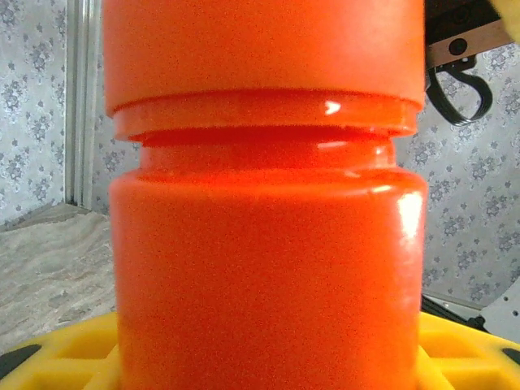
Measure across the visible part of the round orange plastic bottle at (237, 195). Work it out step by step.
Actual size ≈ 5.5 cm
Edge pixels: (110, 195), (427, 195)
Apparent size = 427 - 110 = 317 px
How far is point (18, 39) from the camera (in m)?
0.52
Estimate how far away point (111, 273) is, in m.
0.53
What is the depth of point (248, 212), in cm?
4.6
